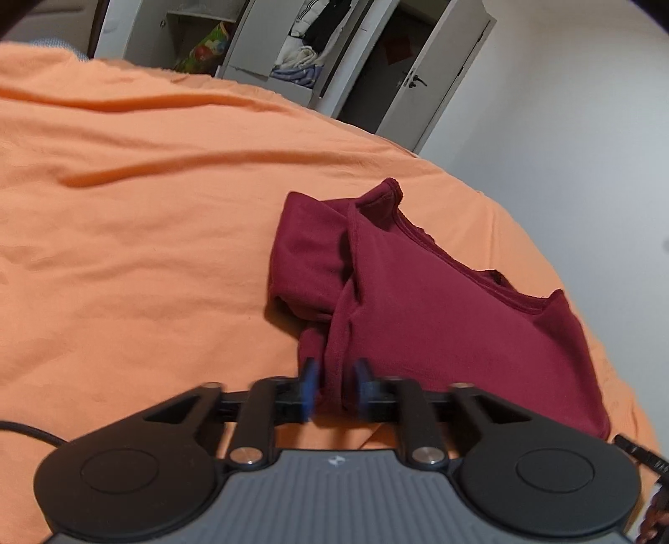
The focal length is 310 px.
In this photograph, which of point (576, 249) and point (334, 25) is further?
point (334, 25)

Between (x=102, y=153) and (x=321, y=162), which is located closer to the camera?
(x=102, y=153)

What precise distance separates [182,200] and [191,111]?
304 mm

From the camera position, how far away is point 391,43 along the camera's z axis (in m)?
3.270

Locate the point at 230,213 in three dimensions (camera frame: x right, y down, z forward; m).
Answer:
(-0.097, -0.070, 0.264)

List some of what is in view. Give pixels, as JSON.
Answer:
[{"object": "maroon shirt", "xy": [438, 318]}]

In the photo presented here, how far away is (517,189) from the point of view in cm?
202.8

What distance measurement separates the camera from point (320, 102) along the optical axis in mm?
2473

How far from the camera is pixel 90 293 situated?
0.493 ft

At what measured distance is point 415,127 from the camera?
2.513m

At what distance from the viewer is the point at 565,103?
155.1 cm

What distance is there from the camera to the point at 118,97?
329mm

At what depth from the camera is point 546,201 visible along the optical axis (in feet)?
5.730

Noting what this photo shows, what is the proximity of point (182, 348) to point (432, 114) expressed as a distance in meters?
3.148

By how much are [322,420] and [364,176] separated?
458 mm

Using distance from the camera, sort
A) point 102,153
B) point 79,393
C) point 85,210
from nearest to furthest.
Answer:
1. point 79,393
2. point 85,210
3. point 102,153

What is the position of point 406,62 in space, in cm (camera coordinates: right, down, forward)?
(92.9, -309.3, 330.5)

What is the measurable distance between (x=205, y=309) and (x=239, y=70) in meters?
2.937
